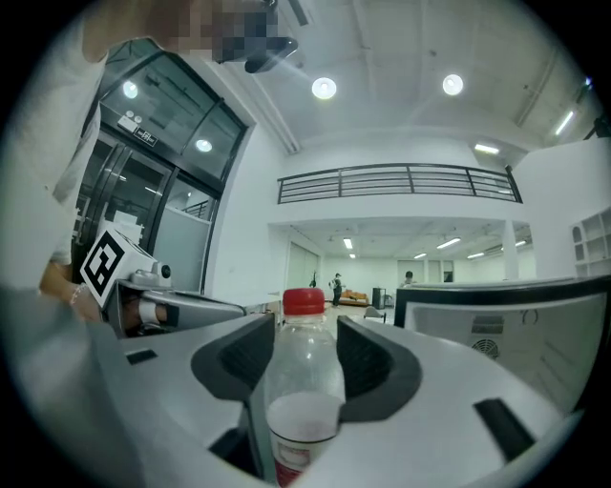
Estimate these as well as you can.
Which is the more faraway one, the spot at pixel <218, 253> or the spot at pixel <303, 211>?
The spot at pixel <303, 211> is more distant.
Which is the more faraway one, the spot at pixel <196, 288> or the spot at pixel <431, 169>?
The spot at pixel <431, 169> is more distant.
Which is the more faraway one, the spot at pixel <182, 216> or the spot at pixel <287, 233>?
The spot at pixel <287, 233> is more distant.
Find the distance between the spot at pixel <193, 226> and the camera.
Depth: 221 centimetres.
